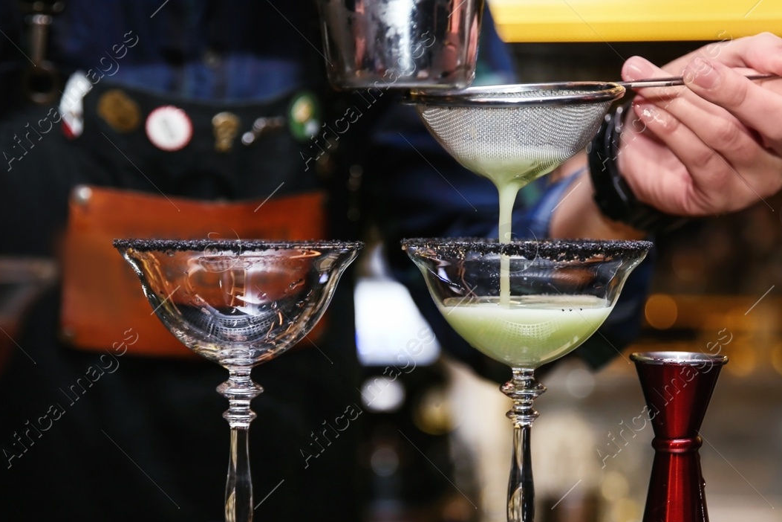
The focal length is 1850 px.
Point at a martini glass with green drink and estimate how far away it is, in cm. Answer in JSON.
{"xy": [524, 339], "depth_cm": 84.7}
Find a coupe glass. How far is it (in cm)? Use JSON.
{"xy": [239, 335], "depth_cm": 83.6}
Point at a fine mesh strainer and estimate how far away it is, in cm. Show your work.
Pixel: (517, 125)
Opposite edges: (431, 132), (624, 94)
Apparent size = sqrt((624 - 431)^2 + (132 - 94)^2) = 197 px
Actual size: about 9.6 cm
Depth = focal length * actual size / apparent size = 1850 * 9.6 / 197 = 90.2 cm
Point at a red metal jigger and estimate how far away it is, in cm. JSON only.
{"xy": [676, 481], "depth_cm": 82.9}
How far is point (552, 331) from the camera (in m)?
0.843
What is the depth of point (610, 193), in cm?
102.5
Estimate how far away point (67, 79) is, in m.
1.134
